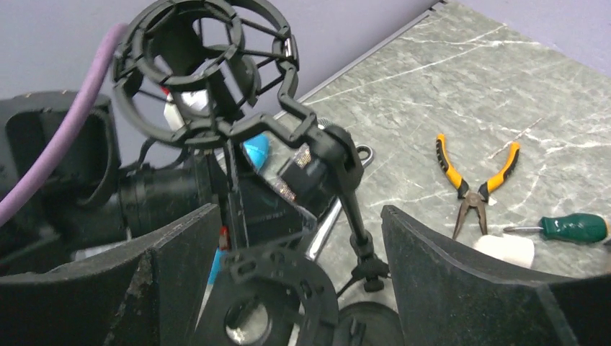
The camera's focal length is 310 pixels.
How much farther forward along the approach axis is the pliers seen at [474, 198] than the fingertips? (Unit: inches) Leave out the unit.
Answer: 6.0
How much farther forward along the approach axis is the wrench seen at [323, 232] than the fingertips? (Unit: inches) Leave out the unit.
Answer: 5.3
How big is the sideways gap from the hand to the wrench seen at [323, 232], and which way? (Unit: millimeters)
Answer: 23 to the right
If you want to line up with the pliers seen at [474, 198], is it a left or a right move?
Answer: right
